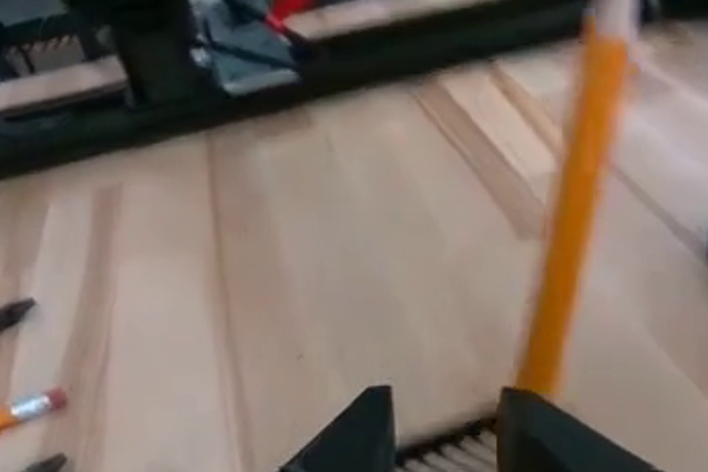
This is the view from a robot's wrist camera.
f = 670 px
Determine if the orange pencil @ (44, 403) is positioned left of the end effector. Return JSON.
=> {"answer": true}
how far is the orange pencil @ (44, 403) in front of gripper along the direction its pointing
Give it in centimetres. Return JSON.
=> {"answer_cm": 15.1}
